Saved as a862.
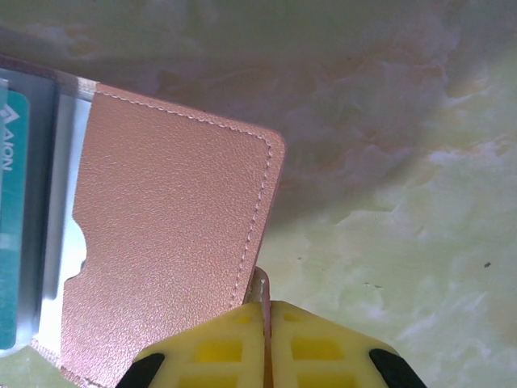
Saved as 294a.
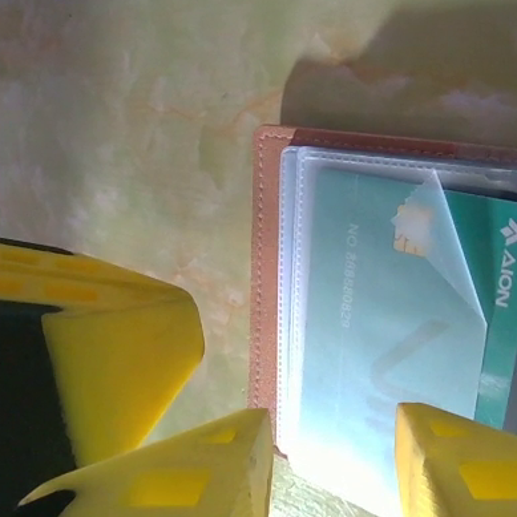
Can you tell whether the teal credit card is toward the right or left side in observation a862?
left

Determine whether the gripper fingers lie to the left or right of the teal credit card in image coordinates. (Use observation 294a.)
left

